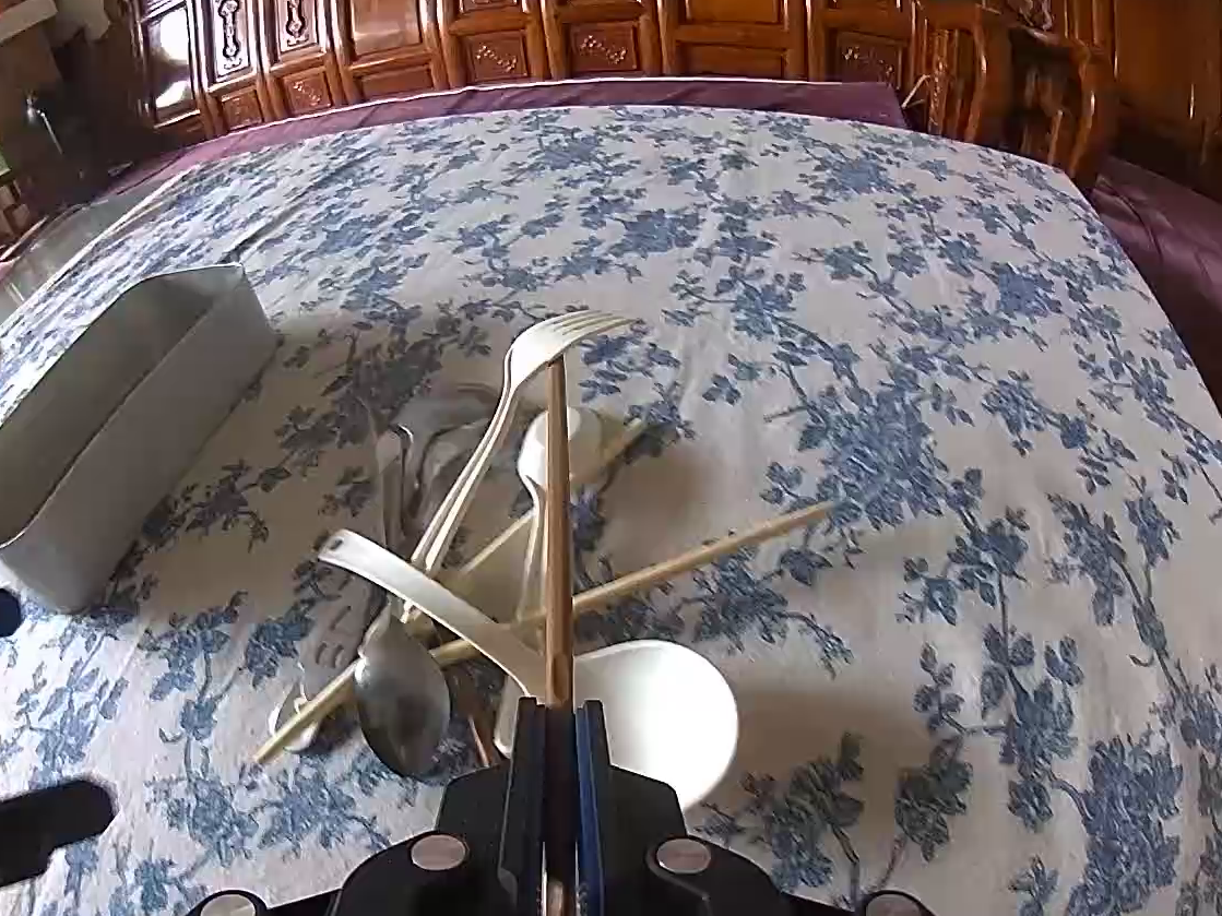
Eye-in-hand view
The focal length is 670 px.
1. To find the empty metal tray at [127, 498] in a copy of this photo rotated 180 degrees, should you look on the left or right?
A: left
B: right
B
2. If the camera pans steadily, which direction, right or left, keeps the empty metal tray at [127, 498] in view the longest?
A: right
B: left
B
